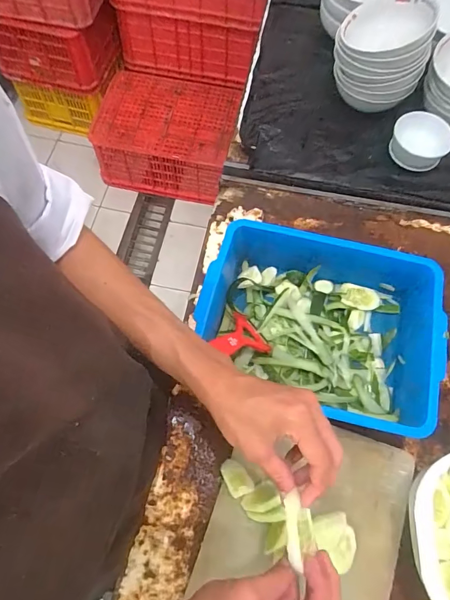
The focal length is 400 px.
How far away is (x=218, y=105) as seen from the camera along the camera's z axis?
1.633 m

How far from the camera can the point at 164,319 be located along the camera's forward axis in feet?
1.272

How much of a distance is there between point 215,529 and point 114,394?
0.906ft

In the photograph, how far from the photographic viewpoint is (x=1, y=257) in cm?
22.5

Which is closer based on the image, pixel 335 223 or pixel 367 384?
pixel 367 384

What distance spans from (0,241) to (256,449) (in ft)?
0.840

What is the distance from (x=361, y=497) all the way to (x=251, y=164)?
56.2 cm

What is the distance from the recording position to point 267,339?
0.579m

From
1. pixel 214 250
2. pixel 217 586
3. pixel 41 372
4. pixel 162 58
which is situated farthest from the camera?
pixel 162 58

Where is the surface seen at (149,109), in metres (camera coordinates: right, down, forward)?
(-0.309, -0.780, 1.620)

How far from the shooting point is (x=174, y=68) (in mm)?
1635

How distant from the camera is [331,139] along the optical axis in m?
0.738

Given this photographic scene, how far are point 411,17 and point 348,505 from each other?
0.798m

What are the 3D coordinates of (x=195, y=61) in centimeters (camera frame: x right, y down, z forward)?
(-11.8, -95.7, 158.8)

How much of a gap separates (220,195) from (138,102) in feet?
3.793

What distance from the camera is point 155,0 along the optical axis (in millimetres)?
1391

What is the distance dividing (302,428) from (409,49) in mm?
625

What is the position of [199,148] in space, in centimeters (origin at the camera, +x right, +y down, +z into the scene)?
(-10.2, -59.9, 156.0)

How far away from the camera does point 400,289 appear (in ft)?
1.898

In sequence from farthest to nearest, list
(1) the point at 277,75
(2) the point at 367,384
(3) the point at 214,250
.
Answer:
(1) the point at 277,75 > (3) the point at 214,250 > (2) the point at 367,384

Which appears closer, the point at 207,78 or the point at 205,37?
the point at 205,37

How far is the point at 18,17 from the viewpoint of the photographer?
143.2cm

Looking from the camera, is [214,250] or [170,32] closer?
[214,250]
